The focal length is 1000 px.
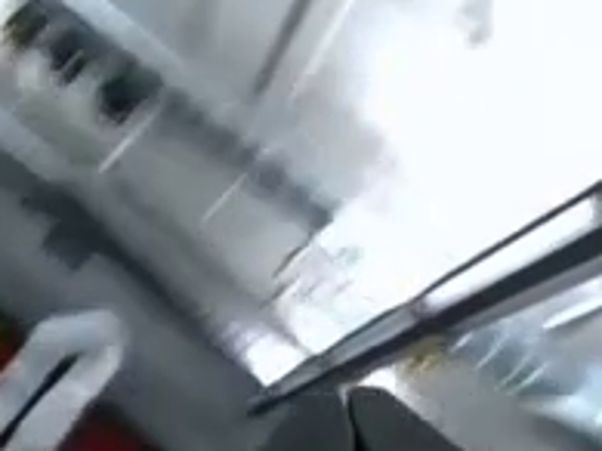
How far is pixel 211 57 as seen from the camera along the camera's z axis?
3.338 m

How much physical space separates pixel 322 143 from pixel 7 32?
50.60 inches

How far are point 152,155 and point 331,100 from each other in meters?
0.938

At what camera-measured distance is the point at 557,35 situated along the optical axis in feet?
7.908

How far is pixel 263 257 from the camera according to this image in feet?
12.870

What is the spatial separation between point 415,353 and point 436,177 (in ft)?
1.916

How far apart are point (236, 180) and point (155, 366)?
38.53 inches

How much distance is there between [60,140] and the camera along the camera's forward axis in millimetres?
3960

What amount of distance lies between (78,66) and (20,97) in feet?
1.123

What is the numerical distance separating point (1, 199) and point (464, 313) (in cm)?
237.6

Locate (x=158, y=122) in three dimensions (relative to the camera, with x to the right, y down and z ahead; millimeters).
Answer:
(-520, -372, 3633)

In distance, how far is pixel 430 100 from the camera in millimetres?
2853

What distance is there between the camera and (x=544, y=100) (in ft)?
8.481

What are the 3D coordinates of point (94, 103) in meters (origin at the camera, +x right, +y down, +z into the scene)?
(-0.781, -0.455, 3.751)

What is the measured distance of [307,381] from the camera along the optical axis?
3702mm

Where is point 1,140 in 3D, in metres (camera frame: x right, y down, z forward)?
(-1.199, -0.337, 3.958)

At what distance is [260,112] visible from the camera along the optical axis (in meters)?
3.278

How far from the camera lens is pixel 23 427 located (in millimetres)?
2056
